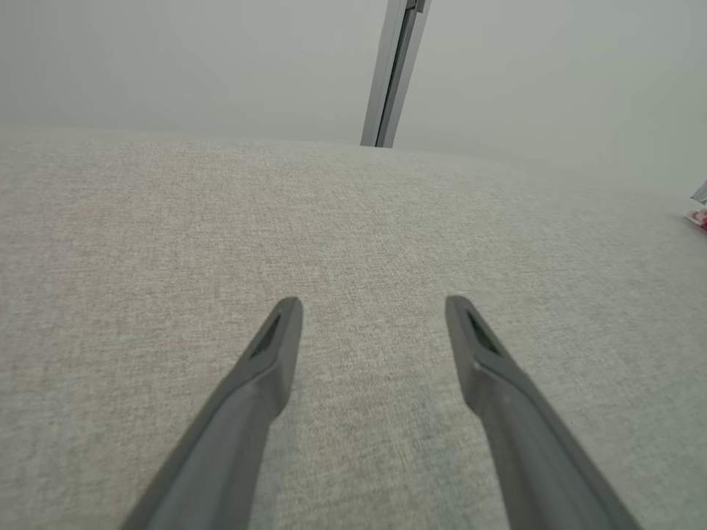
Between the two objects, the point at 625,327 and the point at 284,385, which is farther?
the point at 625,327

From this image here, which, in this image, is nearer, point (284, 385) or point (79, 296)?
point (284, 385)

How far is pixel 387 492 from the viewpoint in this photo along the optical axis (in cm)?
10.3

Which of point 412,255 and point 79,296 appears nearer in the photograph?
point 79,296

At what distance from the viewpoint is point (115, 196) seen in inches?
7.51

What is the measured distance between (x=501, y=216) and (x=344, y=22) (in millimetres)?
391

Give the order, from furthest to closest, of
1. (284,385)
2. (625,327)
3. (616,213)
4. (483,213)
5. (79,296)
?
(616,213) → (483,213) → (625,327) → (79,296) → (284,385)

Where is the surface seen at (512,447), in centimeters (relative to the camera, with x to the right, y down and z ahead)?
(2.8, 3.2, 6.2)

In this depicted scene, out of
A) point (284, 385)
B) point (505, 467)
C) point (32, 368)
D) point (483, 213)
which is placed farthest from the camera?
point (483, 213)

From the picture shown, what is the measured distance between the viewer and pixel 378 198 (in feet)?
0.775

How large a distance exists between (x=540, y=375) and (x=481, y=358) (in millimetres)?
83

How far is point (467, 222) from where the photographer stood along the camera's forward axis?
0.750 ft

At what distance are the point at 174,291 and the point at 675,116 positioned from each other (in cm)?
101.3

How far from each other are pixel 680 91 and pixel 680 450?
89.1 centimetres

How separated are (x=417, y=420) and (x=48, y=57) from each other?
0.563 m

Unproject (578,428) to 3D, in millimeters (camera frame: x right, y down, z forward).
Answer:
(82, 60, 127)

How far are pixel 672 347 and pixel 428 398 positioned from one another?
141 millimetres

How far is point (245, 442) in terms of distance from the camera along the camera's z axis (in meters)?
0.070

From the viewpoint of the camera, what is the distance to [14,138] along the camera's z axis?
0.778 ft

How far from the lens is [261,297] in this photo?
5.93 inches

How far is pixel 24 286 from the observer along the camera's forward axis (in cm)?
13.7

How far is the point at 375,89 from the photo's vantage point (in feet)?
1.810

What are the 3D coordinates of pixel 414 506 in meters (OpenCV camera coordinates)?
(0.017, 0.067, 0.101)
